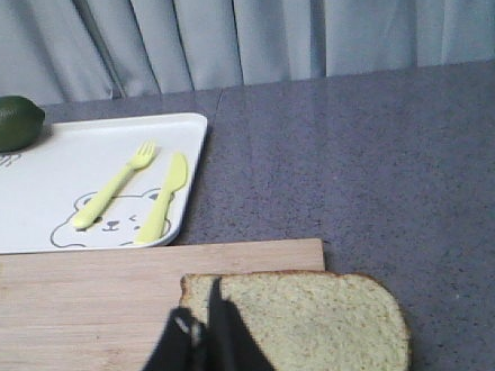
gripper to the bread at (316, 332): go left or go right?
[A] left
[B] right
[B]
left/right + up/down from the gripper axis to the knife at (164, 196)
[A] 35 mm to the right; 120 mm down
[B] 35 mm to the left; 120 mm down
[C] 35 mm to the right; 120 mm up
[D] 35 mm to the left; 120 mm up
[B]
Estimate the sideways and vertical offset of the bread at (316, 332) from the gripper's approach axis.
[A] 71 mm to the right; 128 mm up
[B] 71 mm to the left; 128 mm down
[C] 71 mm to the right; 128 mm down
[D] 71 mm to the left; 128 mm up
[C]
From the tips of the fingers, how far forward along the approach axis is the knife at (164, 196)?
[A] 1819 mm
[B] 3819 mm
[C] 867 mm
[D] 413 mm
[D]
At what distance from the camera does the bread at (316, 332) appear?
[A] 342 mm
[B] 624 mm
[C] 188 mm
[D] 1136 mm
[A]
